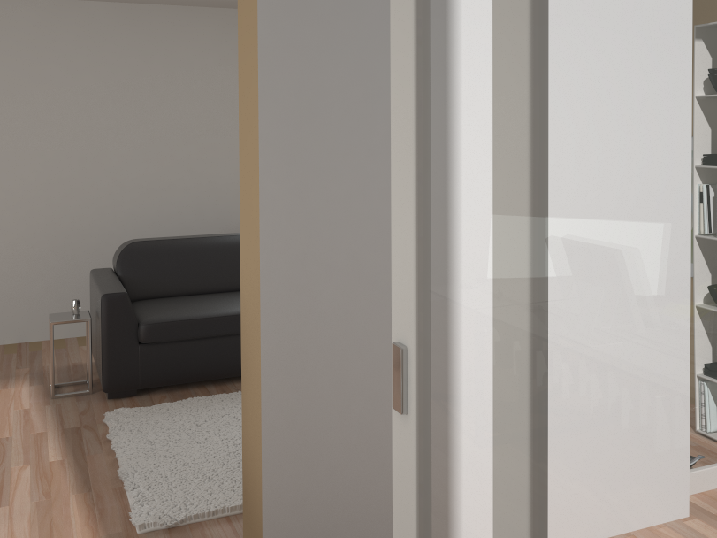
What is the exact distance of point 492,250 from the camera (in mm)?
1485

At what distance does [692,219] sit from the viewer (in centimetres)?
103

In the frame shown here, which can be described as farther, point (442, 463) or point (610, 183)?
point (442, 463)

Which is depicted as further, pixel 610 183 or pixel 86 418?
pixel 86 418

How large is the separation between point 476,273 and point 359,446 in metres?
1.38

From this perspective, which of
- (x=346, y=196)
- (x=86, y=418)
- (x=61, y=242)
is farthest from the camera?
(x=61, y=242)

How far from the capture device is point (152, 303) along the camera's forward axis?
5.22m

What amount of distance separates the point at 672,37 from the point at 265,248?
5.54 ft

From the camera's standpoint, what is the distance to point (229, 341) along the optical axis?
5.02 meters

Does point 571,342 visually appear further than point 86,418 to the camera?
No

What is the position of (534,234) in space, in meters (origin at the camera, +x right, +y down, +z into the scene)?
(0.31, -0.06, 1.36)

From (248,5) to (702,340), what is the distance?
190 centimetres

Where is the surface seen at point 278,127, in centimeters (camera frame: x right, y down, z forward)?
(-26, -45, 247)

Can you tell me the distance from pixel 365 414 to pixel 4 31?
4.51 meters

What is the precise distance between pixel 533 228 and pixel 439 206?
33 cm

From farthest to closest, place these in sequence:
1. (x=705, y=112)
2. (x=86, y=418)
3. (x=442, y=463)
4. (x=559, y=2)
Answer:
(x=86, y=418) > (x=442, y=463) > (x=559, y=2) > (x=705, y=112)

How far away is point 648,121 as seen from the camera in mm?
1082

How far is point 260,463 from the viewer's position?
2661mm

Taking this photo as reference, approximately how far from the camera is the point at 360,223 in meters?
2.64

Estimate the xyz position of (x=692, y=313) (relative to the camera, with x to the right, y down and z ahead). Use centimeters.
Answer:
(44, 6, 105)

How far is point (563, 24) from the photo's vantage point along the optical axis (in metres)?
1.22

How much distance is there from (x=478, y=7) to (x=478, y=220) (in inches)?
16.3

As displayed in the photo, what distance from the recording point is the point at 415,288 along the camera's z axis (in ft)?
5.77
